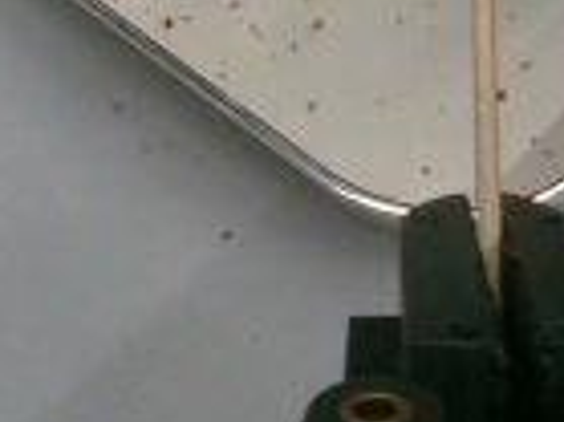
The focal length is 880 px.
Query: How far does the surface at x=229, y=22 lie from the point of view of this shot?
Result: About 16.7 centimetres
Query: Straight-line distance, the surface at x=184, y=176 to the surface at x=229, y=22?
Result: About 3.2 centimetres
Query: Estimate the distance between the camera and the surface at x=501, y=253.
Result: About 9.0 centimetres
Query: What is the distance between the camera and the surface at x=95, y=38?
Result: About 16.9 centimetres
